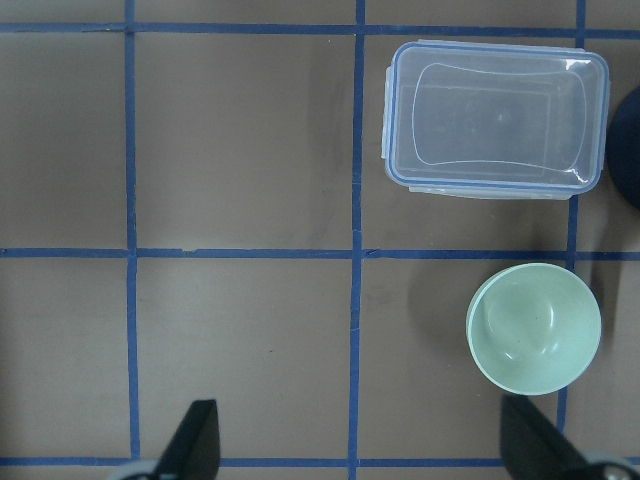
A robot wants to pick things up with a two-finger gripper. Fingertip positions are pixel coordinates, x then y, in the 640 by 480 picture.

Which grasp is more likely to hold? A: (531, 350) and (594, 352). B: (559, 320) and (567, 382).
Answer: A

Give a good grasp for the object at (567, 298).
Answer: [[533, 302], [560, 258]]

